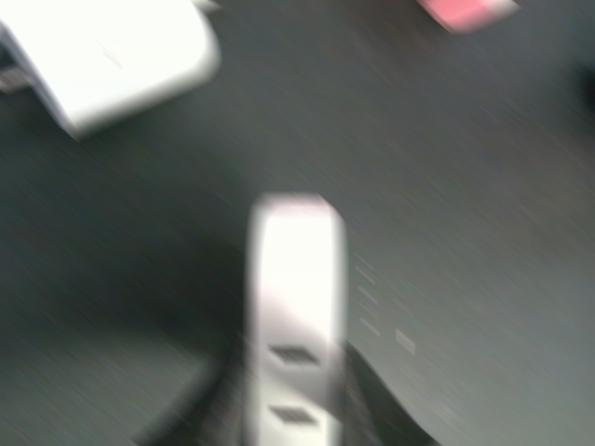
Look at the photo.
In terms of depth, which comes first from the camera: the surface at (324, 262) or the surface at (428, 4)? surface at (324, 262)
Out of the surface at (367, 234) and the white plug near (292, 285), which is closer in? white plug near (292, 285)
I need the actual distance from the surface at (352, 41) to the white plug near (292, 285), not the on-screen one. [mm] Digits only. 119
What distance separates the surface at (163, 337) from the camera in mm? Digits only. 121
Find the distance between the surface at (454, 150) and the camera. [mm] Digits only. 186
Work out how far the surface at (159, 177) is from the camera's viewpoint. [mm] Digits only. 122
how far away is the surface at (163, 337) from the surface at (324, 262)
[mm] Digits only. 68
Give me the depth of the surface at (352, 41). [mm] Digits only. 159
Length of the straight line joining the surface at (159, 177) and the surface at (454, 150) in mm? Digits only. 133
